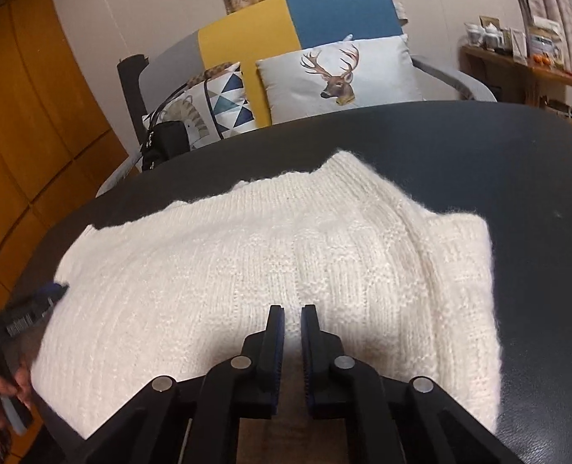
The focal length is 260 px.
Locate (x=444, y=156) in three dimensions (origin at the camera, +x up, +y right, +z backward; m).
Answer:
(0.090, 0.181, -0.248)

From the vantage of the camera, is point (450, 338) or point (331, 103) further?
point (331, 103)

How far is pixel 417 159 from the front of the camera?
258mm

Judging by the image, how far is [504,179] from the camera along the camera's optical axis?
192 millimetres

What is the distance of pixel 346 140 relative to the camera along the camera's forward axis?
335 millimetres

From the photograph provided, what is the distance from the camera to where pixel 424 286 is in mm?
125

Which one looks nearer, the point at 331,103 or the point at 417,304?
the point at 417,304

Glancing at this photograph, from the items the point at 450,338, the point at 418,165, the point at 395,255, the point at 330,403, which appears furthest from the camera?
the point at 418,165

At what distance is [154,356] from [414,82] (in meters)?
0.985

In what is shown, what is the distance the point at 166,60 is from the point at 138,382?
127.1cm

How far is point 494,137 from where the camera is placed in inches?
9.92

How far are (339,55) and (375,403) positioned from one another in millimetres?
920

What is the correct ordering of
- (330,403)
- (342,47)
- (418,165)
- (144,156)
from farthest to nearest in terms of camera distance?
(144,156)
(342,47)
(418,165)
(330,403)

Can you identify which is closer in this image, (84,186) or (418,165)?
(418,165)

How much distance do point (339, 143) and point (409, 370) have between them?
11.70 inches

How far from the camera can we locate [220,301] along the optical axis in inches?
6.32

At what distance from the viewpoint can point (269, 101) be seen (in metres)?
0.849

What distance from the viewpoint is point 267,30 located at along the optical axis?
77.0 centimetres

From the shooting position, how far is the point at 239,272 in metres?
0.175

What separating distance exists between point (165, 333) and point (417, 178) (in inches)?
10.25

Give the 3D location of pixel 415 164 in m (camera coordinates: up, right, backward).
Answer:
(0.075, 0.140, -0.250)

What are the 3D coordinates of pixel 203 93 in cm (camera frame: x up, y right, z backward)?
(51.6, -30.8, -82.0)

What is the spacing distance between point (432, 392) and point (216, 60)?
1.132 meters
